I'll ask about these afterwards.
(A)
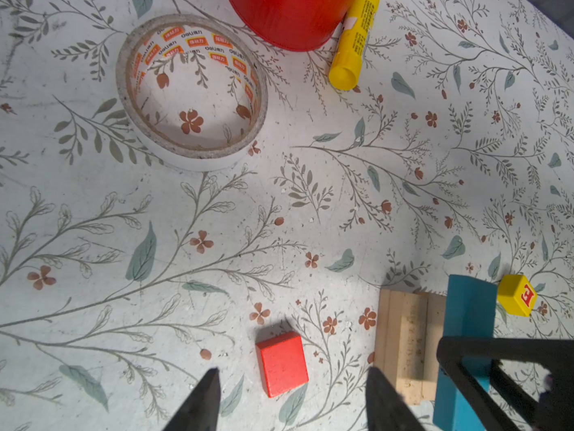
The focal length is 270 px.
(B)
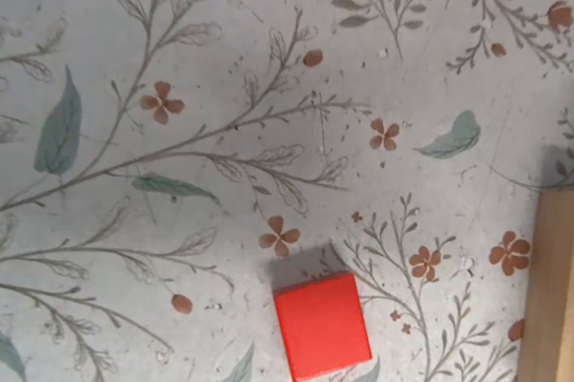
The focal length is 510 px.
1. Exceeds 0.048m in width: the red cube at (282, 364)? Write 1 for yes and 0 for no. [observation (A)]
0
